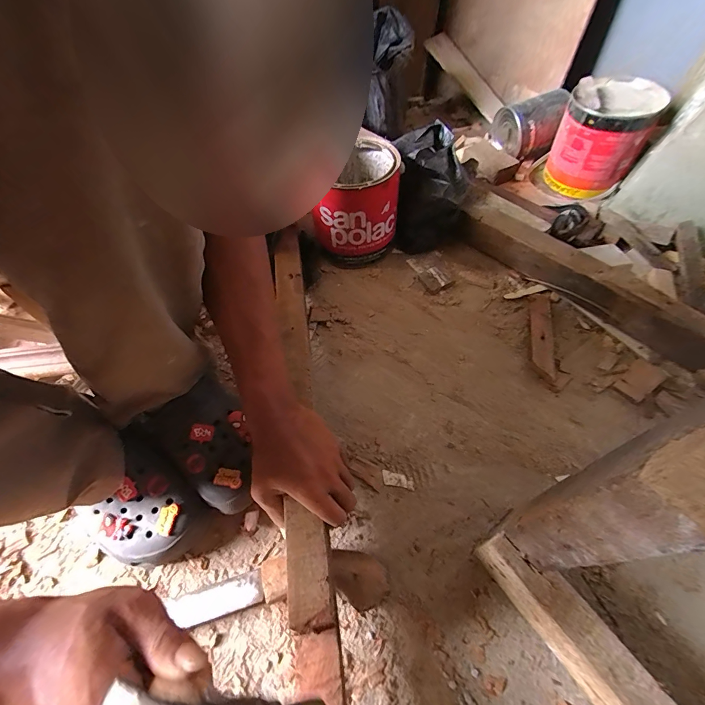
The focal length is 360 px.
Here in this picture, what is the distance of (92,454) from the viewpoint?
35.0cm

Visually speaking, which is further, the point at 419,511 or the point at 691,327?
the point at 691,327

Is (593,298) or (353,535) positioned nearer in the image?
(353,535)

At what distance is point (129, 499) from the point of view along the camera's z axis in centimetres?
39.5

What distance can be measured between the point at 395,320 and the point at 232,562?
1.312 feet

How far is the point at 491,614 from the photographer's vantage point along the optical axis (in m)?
0.371

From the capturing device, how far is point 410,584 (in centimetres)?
39.0

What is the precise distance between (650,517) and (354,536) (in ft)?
0.991

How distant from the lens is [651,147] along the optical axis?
0.679 m

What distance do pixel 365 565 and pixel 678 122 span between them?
0.880 m

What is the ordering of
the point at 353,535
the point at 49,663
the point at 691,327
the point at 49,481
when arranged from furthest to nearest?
the point at 691,327, the point at 353,535, the point at 49,481, the point at 49,663

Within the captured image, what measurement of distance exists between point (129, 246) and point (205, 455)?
0.295 metres

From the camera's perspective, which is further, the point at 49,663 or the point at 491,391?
the point at 491,391

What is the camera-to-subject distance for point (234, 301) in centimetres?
32.7

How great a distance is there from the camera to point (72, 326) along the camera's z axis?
0.238 metres

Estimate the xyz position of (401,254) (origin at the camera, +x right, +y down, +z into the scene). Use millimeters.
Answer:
(90, -181, 661)

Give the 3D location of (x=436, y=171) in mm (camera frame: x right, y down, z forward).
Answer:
(137, -296, 584)

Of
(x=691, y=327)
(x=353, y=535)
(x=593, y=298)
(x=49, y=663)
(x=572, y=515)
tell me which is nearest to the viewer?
(x=49, y=663)

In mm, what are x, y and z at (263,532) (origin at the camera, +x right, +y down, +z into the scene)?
(-106, 213, 423)

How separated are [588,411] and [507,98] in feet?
2.675

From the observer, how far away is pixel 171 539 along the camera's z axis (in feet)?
1.253

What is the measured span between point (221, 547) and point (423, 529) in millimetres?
236

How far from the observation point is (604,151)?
0.661m
